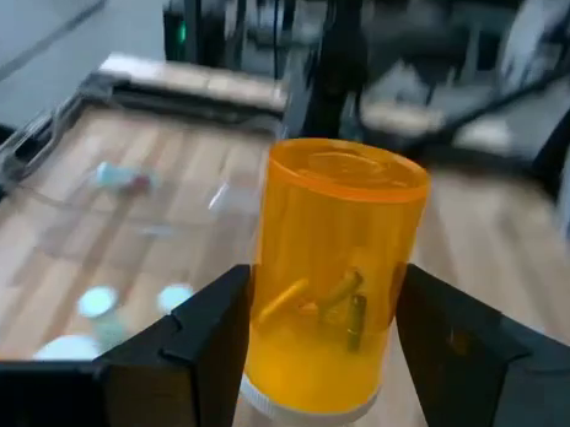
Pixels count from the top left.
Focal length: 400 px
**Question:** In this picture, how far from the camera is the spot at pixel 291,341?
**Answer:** 9.0 cm

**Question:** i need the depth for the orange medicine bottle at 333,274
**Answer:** 8.4 cm

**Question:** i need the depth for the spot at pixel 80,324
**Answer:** 36.3 cm

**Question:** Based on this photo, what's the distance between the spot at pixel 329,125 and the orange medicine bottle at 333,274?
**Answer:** 54.5 cm

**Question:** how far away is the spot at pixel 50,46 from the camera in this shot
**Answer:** 257.6 cm

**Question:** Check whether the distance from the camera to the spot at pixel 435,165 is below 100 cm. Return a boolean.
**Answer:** true

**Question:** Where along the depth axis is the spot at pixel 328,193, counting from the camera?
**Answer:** 7.9 cm

